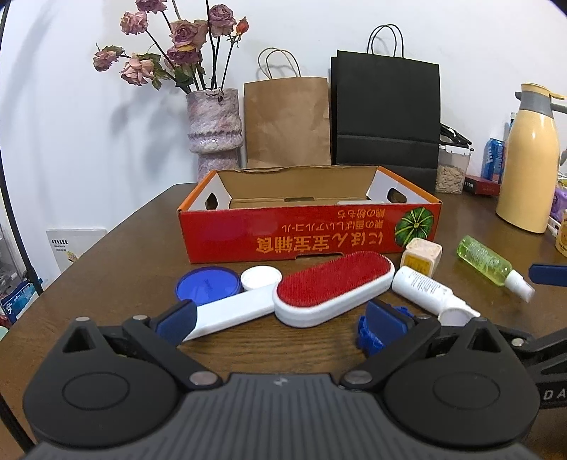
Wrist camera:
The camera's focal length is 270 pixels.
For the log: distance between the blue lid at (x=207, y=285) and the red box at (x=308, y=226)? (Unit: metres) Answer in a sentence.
From the blue lid at (x=207, y=285) to the red box at (x=308, y=226) it is 0.129 metres.
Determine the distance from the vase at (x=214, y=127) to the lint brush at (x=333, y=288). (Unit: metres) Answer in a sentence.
The segment joining the vase at (x=214, y=127) and the lint brush at (x=333, y=288) has a length of 0.467 metres.
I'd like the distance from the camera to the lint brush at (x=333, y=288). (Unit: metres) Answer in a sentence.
The estimated depth of the lint brush at (x=333, y=288) from the camera is 0.224 metres.
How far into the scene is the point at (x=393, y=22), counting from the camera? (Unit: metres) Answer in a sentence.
The photo places the point at (x=393, y=22) at a depth of 0.484 metres.
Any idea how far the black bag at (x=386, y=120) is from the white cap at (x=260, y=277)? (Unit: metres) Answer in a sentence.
The white cap at (x=260, y=277) lies at a distance from the black bag at (x=386, y=120) of about 0.469 metres.
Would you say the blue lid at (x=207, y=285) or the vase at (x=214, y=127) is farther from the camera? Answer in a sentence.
Between the blue lid at (x=207, y=285) and the vase at (x=214, y=127), the one lying at greater depth is the vase.
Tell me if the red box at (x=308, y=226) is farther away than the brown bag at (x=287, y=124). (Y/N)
N
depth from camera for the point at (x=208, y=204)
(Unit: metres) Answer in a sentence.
Relative to the camera, the point at (x=208, y=204) sits at a depth of 0.389 metres.
